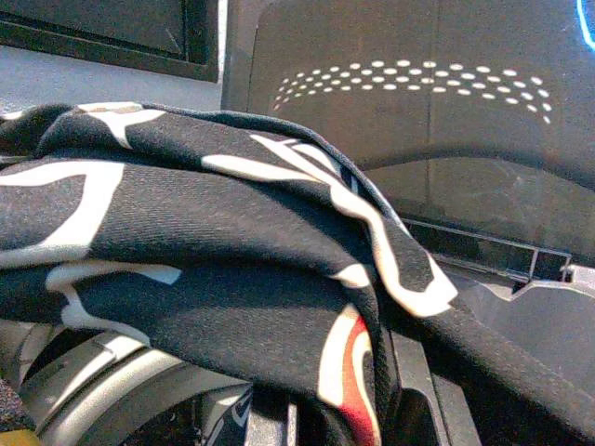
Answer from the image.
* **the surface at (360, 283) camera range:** 2.7 in.
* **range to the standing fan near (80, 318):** No standing fan in view.
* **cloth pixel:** (185, 242)
